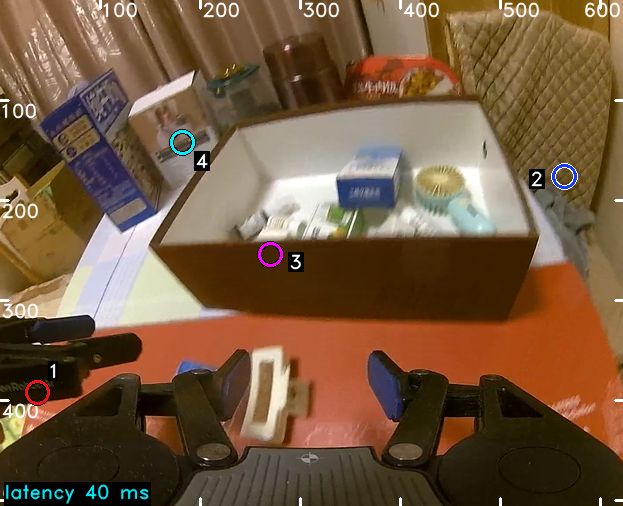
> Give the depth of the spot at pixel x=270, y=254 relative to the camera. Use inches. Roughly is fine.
10 inches
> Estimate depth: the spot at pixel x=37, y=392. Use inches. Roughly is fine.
4 inches
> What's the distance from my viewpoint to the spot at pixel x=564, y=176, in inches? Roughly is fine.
24 inches
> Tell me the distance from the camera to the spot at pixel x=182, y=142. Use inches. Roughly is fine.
22 inches
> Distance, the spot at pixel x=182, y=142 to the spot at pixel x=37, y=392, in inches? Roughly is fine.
21 inches
